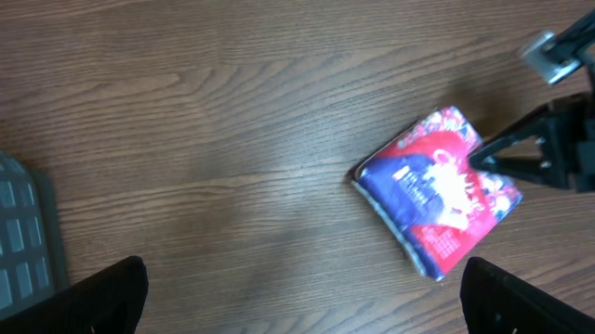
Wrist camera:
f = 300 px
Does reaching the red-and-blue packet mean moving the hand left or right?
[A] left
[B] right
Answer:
[B] right
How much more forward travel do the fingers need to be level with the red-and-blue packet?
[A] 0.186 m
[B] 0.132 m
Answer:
[A] 0.186 m
